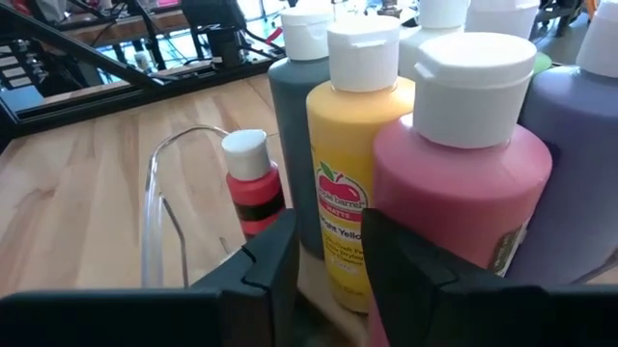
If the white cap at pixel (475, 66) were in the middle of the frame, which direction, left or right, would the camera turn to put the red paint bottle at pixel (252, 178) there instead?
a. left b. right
a
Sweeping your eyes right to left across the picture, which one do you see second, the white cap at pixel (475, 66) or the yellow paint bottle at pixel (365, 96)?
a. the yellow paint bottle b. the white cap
a
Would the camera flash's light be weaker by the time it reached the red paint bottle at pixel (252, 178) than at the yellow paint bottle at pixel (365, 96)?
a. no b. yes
b
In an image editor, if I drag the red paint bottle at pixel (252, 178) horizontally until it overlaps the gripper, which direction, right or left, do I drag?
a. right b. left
a
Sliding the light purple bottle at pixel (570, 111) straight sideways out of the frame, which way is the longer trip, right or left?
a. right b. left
b
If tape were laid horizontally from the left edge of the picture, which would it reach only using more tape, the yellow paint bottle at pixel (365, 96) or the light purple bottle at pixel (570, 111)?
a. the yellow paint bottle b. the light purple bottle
b
